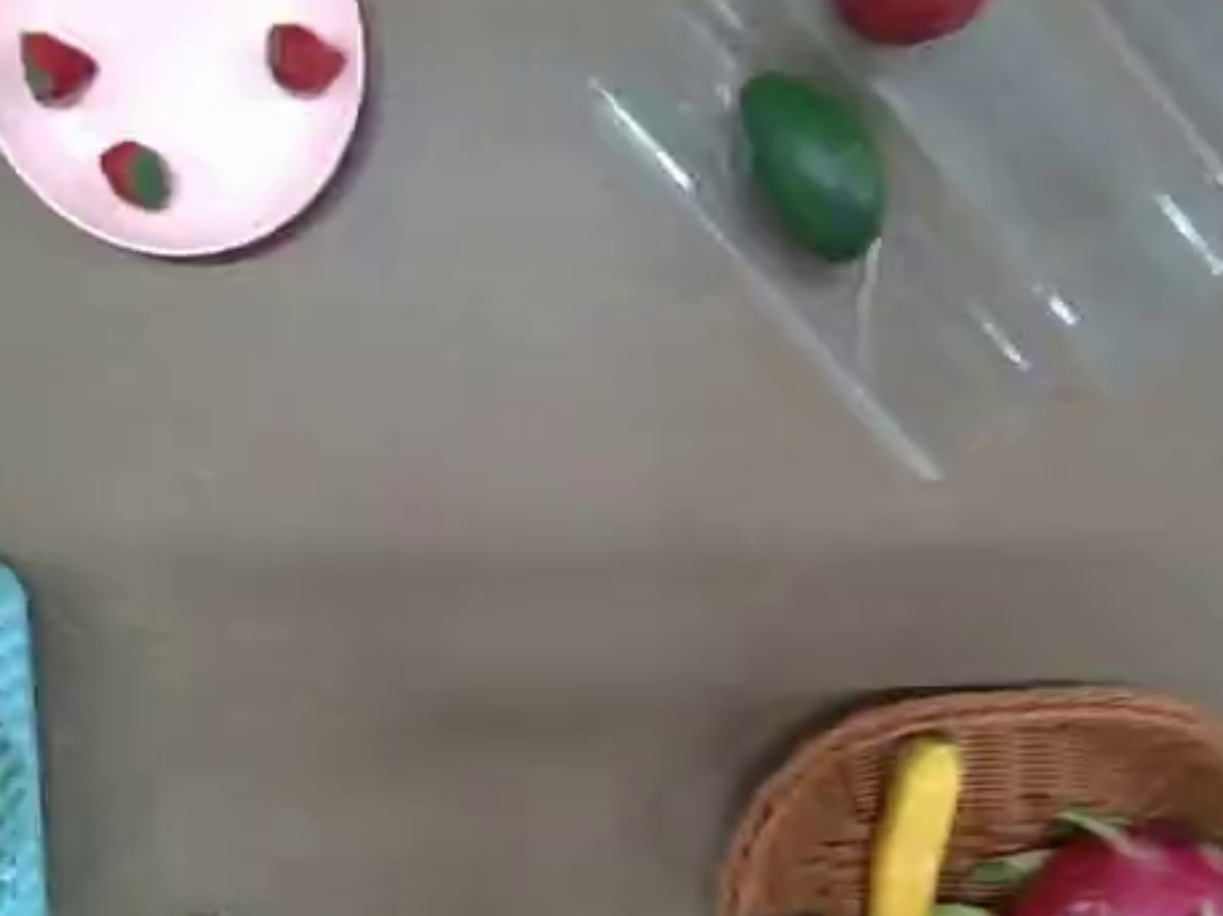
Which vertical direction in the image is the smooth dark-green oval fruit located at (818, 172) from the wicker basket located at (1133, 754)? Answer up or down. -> up
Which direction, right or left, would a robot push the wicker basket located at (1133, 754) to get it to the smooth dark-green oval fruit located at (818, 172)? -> left
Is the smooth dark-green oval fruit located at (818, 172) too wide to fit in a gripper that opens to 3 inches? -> No
